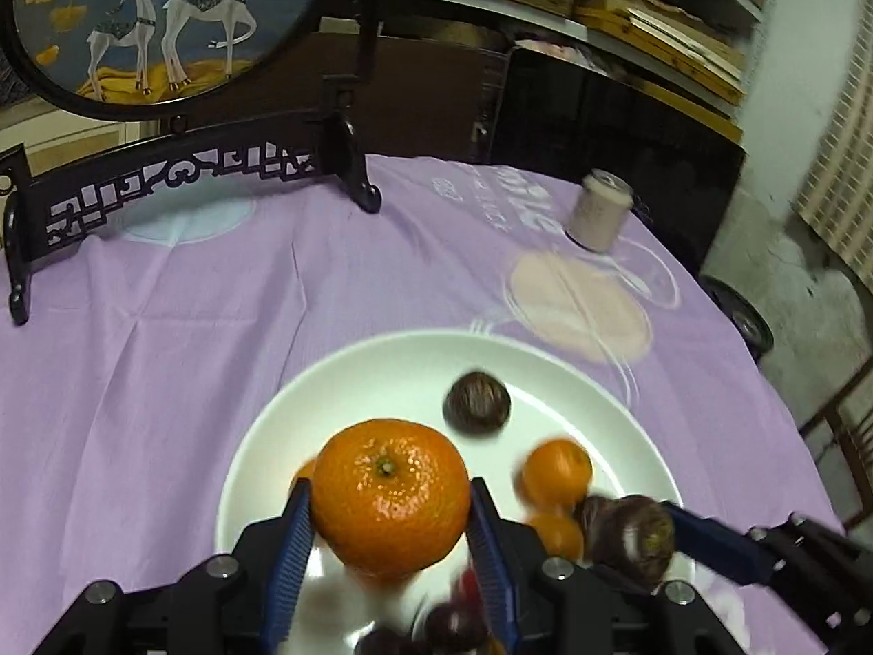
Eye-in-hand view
Do you know how wide the tangerine is? Reply in plain English.
=> Probably around 0.04 m.
what is distance of the tangerine to the camera
Reply in plain English.
=> I'd say 0.10 m.
